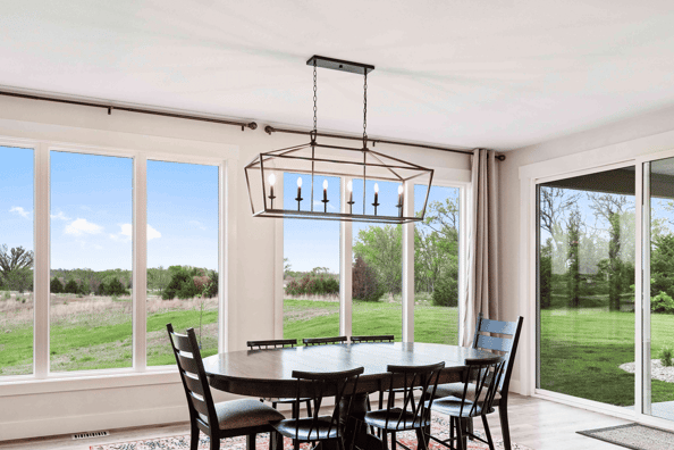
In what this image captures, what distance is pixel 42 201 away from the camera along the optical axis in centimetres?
430

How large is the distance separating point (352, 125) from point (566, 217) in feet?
7.69

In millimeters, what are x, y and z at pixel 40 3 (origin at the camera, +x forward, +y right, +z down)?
(2856, -1513, -1112)

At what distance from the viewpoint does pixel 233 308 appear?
4854 mm

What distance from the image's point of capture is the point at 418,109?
4.84m

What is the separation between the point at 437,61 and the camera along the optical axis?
378cm

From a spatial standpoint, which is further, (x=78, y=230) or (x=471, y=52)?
(x=78, y=230)

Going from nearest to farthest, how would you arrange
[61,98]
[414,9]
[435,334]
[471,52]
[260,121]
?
[414,9]
[471,52]
[61,98]
[260,121]
[435,334]

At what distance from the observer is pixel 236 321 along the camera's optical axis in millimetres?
4866

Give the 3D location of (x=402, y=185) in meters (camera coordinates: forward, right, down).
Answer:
(3.71, 0.40, -0.23)

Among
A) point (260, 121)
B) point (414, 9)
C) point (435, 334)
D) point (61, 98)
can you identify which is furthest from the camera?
point (435, 334)

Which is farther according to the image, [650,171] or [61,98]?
[650,171]

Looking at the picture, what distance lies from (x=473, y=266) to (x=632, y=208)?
155 cm

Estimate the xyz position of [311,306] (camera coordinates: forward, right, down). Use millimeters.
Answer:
(5388, -260, 791)

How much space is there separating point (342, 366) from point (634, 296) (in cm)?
320

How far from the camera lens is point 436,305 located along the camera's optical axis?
613cm

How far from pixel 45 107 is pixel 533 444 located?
176 inches

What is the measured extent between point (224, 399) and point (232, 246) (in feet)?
4.46

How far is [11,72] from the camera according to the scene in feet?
12.4

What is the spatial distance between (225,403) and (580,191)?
4158mm

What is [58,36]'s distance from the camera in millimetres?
3243

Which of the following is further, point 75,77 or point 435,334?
point 435,334

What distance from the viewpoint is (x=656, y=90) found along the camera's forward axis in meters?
4.48
